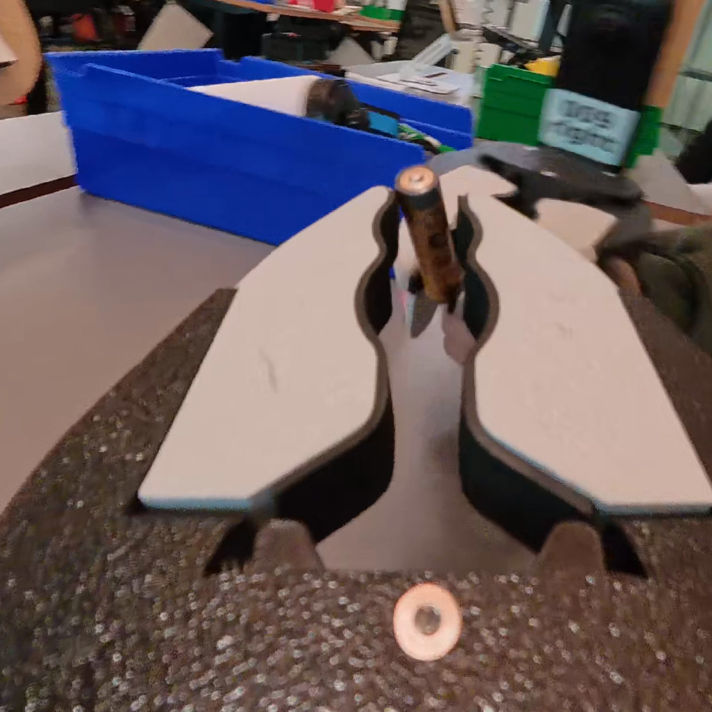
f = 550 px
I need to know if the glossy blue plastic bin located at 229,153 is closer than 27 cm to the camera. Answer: no
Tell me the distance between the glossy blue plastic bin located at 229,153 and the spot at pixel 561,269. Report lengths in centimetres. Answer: 33.7 cm
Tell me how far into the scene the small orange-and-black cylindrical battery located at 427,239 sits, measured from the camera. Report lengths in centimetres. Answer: 13.1 cm
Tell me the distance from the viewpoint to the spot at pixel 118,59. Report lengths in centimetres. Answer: 43.5 cm
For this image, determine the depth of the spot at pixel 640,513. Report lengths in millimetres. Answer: 63 mm
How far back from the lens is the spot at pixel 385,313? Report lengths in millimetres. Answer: 106 mm
